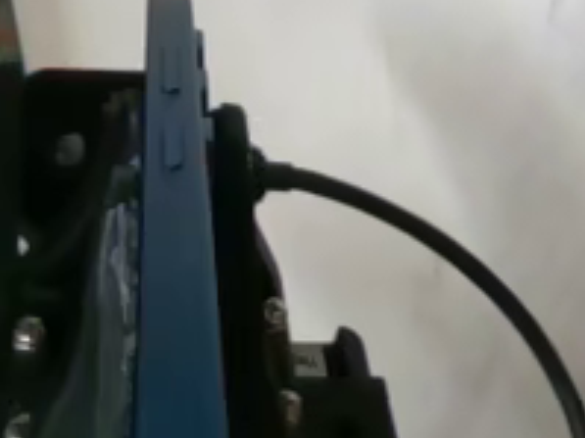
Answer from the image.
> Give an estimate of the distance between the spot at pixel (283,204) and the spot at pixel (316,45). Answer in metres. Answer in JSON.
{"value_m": 0.103}
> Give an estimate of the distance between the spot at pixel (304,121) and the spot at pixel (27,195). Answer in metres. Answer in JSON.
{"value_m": 0.245}
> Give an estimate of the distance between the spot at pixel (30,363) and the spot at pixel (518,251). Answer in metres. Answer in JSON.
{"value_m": 0.407}
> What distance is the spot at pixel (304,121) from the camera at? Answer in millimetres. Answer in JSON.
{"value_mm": 462}
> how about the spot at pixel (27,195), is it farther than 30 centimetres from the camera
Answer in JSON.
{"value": false}
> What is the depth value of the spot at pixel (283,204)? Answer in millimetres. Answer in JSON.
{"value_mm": 503}
